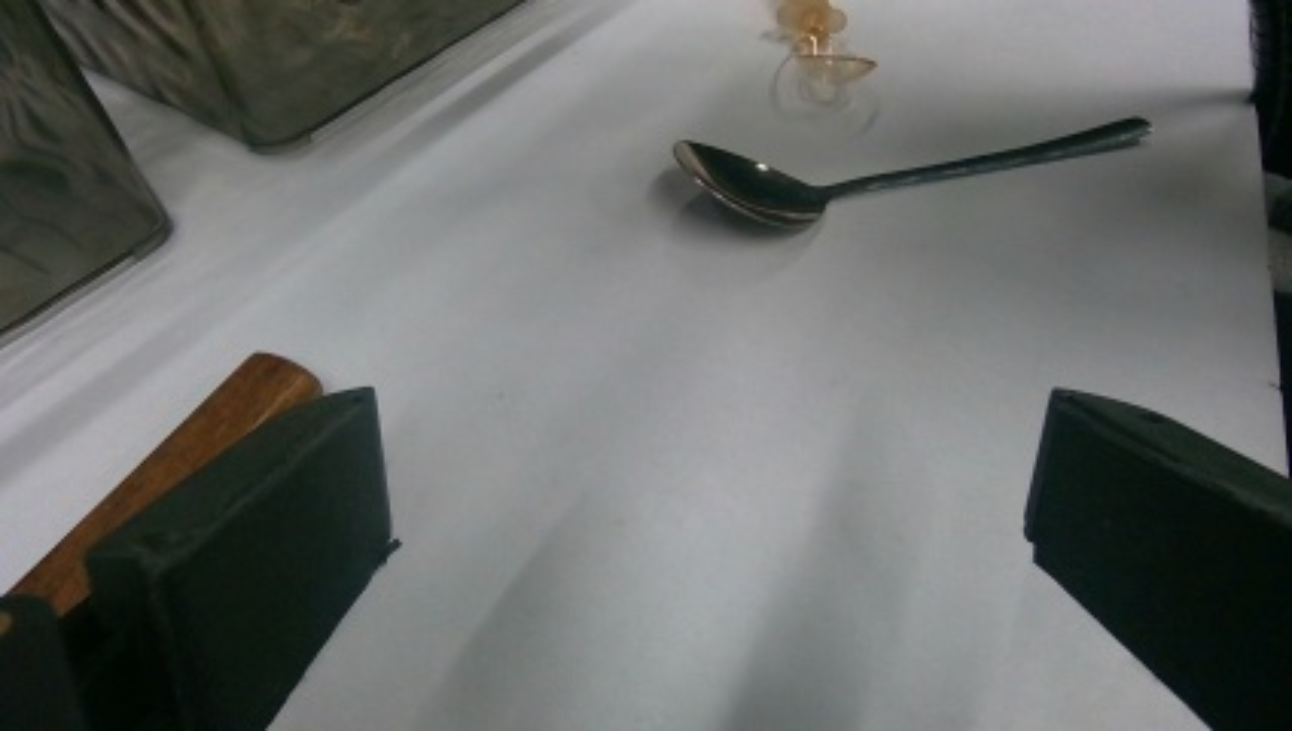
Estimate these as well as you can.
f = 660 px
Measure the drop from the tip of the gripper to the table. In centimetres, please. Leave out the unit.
3.1

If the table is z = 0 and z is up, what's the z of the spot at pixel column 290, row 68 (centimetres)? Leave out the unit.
2.2

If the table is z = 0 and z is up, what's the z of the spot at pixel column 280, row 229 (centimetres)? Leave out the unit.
0.0

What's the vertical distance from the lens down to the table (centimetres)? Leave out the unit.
12.5

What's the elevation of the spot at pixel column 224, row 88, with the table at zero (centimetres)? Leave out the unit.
2.1

